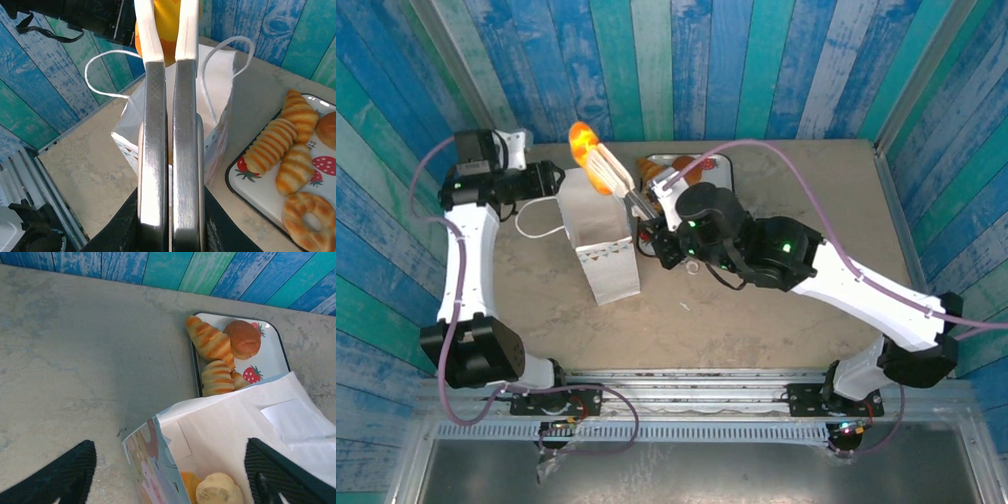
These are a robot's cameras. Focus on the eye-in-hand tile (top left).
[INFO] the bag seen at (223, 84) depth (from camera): 28.2 centimeters
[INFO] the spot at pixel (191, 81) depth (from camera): 7.7 centimeters
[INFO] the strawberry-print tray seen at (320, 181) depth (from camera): 43.4 centimeters
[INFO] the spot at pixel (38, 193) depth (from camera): 52.3 centimeters
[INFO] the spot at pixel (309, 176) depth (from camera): 41.8 centimeters
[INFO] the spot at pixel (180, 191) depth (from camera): 6.7 centimeters
